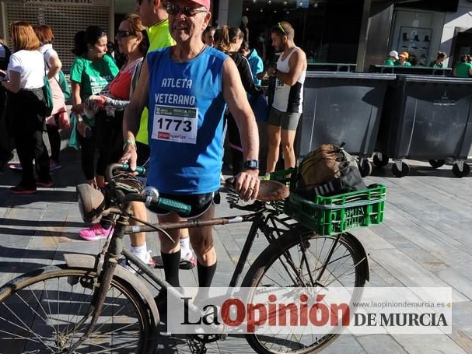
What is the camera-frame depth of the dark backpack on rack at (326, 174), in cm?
216.6
